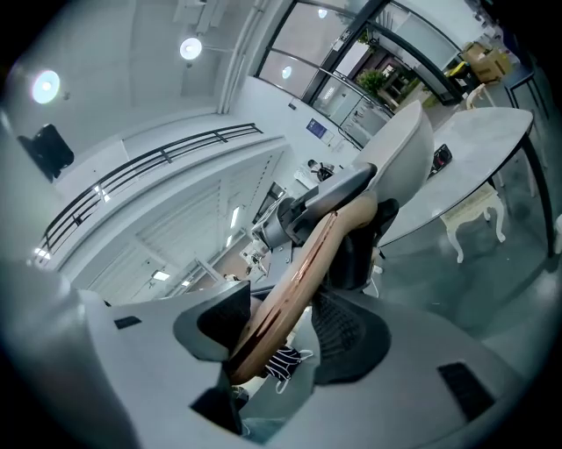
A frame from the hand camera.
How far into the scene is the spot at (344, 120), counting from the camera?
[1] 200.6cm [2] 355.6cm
[1] 200.6cm
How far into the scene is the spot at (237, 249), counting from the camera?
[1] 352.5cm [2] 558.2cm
[2] 558.2cm
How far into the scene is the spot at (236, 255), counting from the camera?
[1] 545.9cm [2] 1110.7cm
[1] 545.9cm
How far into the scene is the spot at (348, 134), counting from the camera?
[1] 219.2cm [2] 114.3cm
[1] 219.2cm
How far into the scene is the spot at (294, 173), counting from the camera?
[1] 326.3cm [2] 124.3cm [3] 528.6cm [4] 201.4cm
[1] 326.3cm
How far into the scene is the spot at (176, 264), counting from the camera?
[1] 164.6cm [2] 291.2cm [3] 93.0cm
[2] 291.2cm
